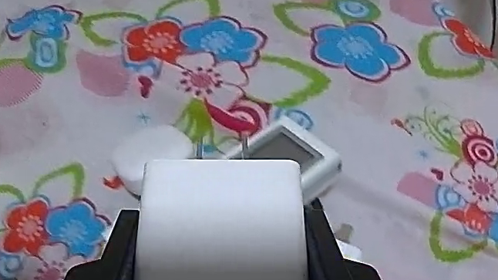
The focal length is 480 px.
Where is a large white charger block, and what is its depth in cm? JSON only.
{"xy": [221, 255], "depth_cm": 9.9}
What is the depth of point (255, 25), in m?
0.407
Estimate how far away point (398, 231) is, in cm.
24.4
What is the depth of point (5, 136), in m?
0.315
